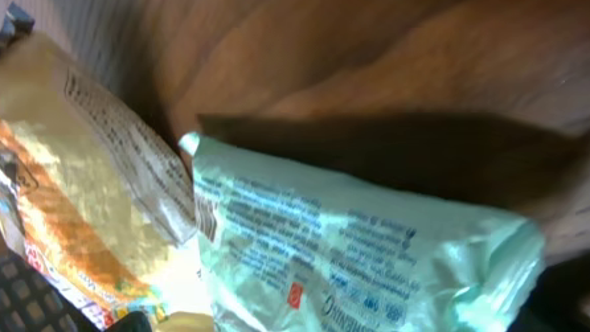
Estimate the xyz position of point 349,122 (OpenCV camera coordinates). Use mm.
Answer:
(14, -11, 106)

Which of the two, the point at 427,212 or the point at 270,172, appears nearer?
the point at 427,212

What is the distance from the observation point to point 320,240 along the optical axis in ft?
0.302

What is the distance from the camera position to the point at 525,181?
3.07 inches

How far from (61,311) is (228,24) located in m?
0.563

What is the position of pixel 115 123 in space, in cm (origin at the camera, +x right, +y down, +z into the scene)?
(-6.8, -1.6, 16.8)

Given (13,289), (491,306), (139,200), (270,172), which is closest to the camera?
(491,306)

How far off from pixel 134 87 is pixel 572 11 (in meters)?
0.176

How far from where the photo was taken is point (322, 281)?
3.52 inches

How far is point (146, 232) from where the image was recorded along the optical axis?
7.17 inches

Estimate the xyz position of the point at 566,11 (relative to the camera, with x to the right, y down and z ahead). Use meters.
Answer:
(0.041, -0.023, 0.063)

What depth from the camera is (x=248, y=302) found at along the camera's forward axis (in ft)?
0.366

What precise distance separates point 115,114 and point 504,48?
0.469 feet

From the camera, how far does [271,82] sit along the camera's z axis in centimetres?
12.2

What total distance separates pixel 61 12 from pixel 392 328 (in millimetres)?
230

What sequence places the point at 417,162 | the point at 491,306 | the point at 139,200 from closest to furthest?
the point at 491,306 < the point at 417,162 < the point at 139,200

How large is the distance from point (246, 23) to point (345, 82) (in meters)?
0.036

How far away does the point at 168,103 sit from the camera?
17.7 cm

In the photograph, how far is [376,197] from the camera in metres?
0.086

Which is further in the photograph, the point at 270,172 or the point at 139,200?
the point at 139,200

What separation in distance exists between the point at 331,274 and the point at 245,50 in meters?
0.070

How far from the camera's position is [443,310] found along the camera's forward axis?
7.0 cm

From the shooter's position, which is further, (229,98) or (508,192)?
(229,98)
